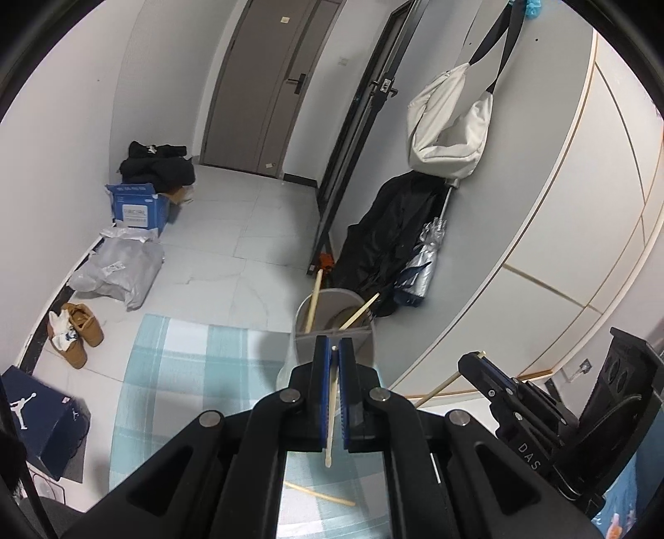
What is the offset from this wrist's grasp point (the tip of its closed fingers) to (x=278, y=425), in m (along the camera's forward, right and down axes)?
(-0.068, -0.014, 0.005)

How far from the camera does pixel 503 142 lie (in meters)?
0.397

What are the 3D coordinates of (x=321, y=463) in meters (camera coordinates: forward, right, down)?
(0.300, -0.014, 0.258)

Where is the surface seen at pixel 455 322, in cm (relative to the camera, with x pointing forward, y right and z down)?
(52.2, 27.8, 8.8)

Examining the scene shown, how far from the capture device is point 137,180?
868mm

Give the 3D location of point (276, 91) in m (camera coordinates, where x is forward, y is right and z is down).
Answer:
(1.803, -0.499, -1.746)

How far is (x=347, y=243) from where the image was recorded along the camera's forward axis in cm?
84.5

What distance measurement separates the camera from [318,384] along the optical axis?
0.085m

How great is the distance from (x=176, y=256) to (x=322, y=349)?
1.252m

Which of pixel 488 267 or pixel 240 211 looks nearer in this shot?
pixel 488 267

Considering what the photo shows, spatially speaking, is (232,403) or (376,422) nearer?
(376,422)

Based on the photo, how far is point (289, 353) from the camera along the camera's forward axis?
0.294 m

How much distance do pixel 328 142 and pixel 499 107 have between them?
81.62 inches

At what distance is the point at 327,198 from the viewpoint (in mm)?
2096

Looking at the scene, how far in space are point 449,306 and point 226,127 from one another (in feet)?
8.024

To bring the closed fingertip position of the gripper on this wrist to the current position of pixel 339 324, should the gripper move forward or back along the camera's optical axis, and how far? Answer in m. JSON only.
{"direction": "forward", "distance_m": 0.205}

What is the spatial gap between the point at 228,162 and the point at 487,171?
2.417 meters

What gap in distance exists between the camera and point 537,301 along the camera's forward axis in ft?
1.761

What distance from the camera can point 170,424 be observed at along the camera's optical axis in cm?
26.1

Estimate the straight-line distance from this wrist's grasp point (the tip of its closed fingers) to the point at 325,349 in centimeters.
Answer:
2.4

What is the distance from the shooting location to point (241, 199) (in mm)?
1765

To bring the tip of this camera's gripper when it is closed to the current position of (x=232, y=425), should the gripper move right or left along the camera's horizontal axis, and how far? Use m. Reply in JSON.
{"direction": "left", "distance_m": 0.030}

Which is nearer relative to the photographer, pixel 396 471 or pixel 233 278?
pixel 396 471

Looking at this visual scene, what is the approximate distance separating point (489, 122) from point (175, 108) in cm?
195.6

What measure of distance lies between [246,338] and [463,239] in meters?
0.496

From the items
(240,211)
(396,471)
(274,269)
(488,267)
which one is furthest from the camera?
(240,211)

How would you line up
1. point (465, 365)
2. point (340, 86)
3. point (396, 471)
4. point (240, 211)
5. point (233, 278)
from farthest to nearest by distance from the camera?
point (340, 86)
point (240, 211)
point (233, 278)
point (465, 365)
point (396, 471)
